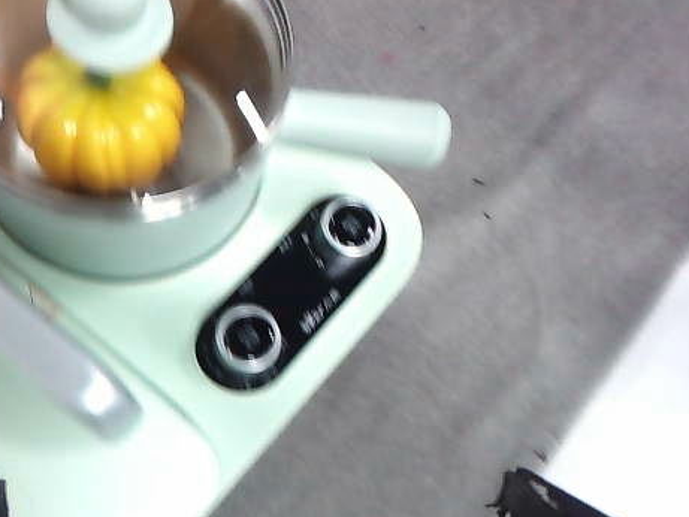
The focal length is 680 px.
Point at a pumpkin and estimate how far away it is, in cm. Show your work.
Pixel: (103, 135)
Edges: (16, 111), (179, 134)
Span in pixels = sqrt((179 - 16)^2 + (134 - 111)^2) = 165 px
Physical span: about 7.6 cm
Distance = focal length * physical span / span in pixels = 680 * 7.6 / 165 = 31.3 cm
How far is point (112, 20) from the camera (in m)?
0.26
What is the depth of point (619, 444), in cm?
42.5
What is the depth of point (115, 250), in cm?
30.5
